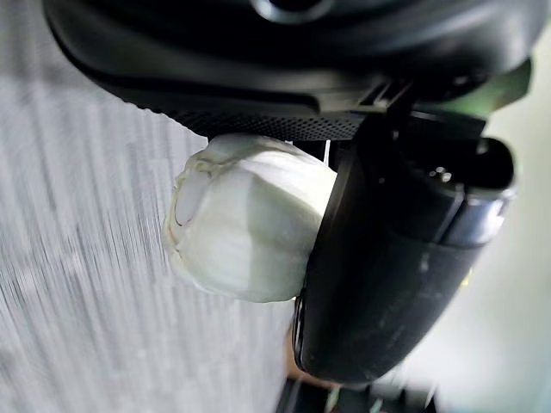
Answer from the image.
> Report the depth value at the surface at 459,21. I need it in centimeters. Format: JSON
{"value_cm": 3.2}
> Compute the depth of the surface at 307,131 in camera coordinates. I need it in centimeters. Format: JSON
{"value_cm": 7.2}
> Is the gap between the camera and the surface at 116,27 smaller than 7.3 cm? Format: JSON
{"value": true}
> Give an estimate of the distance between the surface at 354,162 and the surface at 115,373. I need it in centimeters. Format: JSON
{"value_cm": 107.3}
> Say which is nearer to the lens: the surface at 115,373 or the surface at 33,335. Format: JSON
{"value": "surface at 33,335"}
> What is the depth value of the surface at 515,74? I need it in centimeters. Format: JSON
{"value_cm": 4.1}
